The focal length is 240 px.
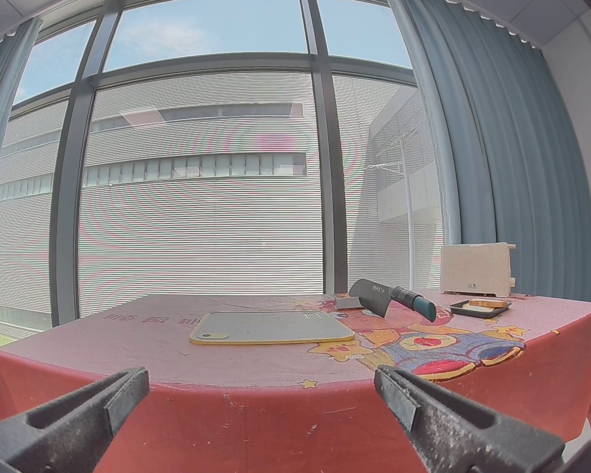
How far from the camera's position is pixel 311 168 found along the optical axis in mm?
1258

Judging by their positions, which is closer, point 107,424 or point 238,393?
point 107,424

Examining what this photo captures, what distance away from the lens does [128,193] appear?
1.13 metres

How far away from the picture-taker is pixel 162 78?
119.9 centimetres

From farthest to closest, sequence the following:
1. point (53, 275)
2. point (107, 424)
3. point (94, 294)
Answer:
1. point (94, 294)
2. point (53, 275)
3. point (107, 424)

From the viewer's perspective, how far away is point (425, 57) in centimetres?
119.7

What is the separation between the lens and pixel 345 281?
3.679 feet

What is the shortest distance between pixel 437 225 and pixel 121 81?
2.06m

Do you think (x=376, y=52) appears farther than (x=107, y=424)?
Yes

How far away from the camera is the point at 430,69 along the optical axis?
1187mm

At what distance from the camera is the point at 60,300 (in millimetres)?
915

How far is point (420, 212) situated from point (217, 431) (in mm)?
1361

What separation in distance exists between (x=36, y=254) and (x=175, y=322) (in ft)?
4.78

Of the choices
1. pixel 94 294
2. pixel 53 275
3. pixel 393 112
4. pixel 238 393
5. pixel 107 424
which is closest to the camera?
pixel 107 424

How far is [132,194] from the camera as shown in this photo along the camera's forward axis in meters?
1.13

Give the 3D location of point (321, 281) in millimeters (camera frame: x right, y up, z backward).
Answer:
(131, -225, -1217)

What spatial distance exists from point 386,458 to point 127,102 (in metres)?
1.81

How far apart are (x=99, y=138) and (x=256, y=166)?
3.282 feet

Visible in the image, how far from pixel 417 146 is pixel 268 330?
1355 millimetres

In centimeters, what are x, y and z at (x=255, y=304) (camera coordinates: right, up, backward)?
(-10.4, -18.2, -62.7)

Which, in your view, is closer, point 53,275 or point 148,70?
point 53,275

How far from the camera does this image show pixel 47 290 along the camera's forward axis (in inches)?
38.48

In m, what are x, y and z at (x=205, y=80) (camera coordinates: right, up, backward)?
(-0.490, 0.922, -1.228)
